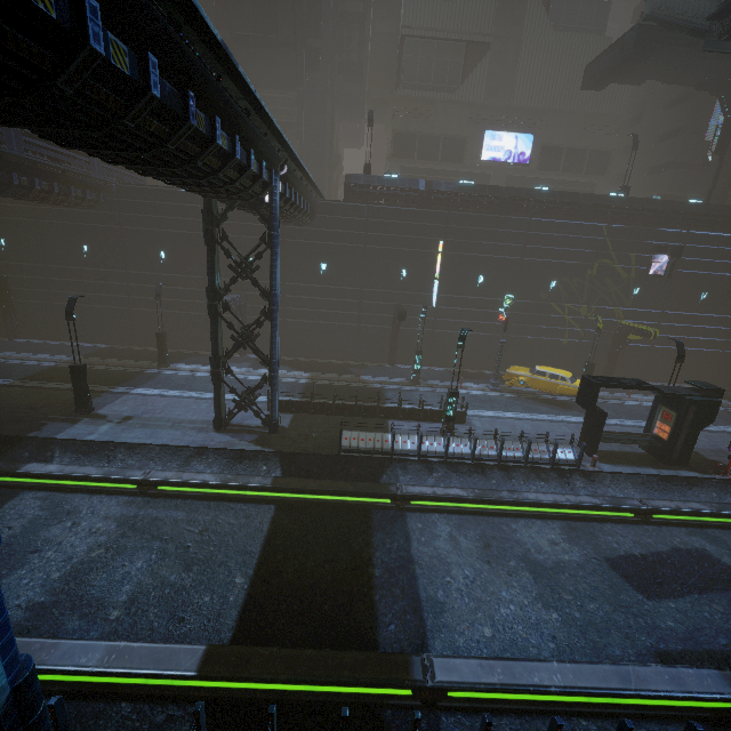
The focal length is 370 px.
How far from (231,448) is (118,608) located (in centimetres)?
680

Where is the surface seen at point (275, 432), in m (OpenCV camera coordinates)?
(-4.26, 3.17, 17.36)

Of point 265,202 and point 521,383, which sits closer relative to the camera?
point 265,202

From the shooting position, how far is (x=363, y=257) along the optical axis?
2802cm

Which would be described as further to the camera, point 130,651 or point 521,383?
point 521,383

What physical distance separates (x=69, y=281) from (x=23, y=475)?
19.7 meters

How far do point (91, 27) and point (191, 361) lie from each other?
24761mm

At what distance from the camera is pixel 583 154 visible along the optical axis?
39.4 m

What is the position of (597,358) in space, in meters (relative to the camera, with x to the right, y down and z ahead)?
(19.29, -0.62, 30.33)

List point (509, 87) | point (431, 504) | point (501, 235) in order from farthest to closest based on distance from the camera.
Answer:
point (509, 87) > point (501, 235) > point (431, 504)

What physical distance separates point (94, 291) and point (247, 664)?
98.0 ft

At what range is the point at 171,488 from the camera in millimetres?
14398

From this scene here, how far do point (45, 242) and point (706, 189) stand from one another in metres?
52.9

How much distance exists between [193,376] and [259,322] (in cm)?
1023

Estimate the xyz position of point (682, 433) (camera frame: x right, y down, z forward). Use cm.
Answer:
(1462, 313, 1686)

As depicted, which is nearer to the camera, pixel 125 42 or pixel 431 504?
pixel 125 42

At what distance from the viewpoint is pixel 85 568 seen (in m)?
11.0

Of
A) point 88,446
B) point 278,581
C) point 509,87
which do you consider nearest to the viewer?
point 278,581

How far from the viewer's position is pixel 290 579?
36.4 ft

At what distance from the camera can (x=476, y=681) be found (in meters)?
8.12

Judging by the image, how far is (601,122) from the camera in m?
39.7

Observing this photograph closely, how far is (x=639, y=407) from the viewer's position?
81.0 ft

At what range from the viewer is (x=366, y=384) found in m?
25.0
